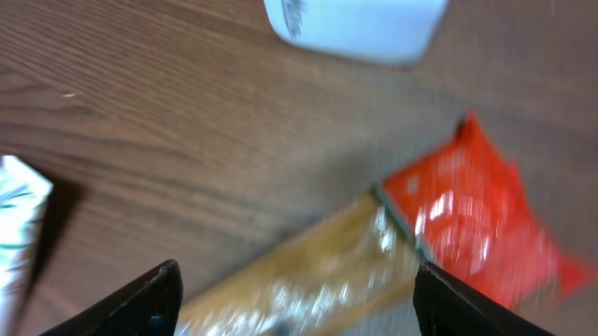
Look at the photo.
The white Pantene tube near (25, 188) closer than 400 millimetres to the fingertips? yes
